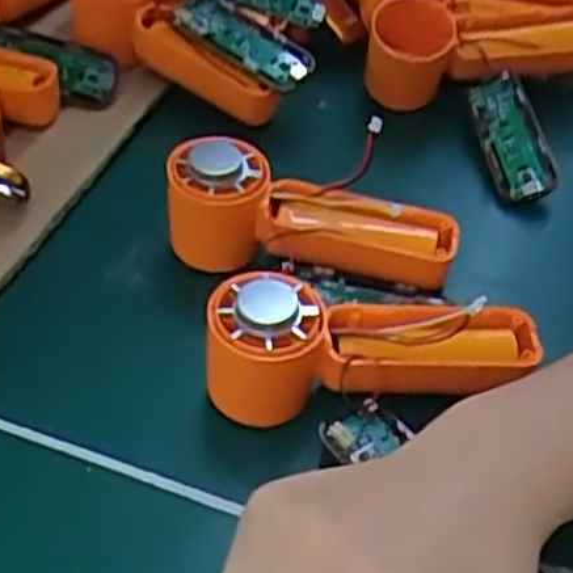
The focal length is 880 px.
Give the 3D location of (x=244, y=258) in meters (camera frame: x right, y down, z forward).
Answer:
(-0.019, -0.013, 0.411)

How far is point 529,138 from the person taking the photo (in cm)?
45.9

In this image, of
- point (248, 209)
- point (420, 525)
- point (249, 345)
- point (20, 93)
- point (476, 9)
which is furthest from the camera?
point (476, 9)

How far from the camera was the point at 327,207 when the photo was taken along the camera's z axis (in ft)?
1.280

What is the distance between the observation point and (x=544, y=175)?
440 mm

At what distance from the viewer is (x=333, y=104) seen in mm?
504

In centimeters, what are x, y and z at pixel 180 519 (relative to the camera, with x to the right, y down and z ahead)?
(-3.9, 8.6, 32.3)

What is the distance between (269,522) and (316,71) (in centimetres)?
31.3

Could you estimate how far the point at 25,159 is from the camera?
468 millimetres

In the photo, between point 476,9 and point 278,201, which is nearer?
point 278,201

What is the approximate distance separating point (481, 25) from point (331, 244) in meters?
0.187

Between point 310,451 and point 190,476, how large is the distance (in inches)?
1.90

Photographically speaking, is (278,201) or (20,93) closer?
(278,201)

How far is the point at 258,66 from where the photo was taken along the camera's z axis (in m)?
0.470

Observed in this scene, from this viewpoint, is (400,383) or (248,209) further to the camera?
(248,209)

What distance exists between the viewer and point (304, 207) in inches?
15.42

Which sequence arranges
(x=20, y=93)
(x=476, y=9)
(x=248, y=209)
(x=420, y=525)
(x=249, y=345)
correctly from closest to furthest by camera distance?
(x=420, y=525), (x=249, y=345), (x=248, y=209), (x=20, y=93), (x=476, y=9)

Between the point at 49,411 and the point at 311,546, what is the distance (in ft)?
0.521

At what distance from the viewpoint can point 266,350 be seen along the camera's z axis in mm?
320

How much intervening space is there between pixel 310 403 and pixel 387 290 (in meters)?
0.066

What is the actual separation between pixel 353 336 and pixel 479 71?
21.3 centimetres

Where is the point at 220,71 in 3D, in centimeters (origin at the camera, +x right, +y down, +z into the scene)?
(-3.4, -11.2, 47.1)

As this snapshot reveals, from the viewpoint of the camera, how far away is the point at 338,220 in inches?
15.44
